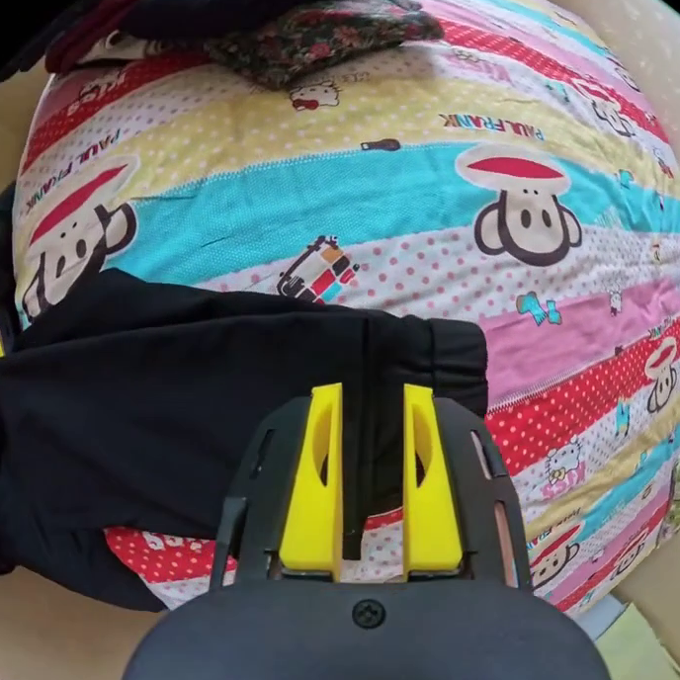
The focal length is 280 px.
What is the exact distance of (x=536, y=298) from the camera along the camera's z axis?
0.346 meters

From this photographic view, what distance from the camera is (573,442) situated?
1.187 feet

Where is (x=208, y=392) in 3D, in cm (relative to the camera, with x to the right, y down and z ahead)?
(-13.6, 4.9, 26.3)

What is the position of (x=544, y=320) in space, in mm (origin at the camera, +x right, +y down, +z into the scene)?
(304, -43, 350)

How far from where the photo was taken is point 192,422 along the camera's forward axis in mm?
263

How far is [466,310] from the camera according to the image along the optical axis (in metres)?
0.341

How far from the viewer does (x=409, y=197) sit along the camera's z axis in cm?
31.9

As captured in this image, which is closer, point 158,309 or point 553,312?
point 158,309

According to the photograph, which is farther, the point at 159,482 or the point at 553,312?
the point at 553,312

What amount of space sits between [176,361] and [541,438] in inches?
20.38

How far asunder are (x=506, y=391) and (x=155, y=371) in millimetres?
443

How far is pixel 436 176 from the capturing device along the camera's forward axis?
0.319m

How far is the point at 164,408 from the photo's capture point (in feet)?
0.858

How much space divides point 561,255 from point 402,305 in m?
0.288

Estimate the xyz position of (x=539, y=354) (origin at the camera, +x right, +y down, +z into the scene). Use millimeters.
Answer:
(296, 9, 348)

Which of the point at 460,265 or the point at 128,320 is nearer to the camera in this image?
the point at 128,320

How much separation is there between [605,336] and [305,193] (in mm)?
562

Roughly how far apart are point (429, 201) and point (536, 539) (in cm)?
62.8

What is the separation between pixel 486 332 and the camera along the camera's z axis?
341mm

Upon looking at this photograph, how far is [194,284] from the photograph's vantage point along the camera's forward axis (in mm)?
289

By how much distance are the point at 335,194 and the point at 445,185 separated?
0.141 meters
